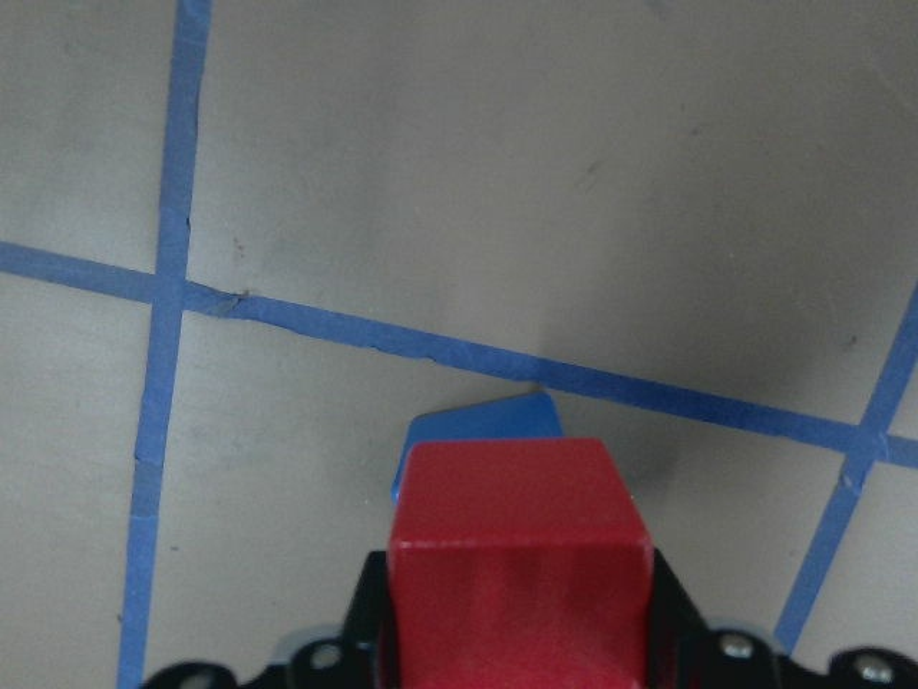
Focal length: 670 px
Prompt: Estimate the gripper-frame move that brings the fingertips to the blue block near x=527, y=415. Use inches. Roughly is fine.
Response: right: 0 inches, then up: 1 inch, then forward: 2 inches

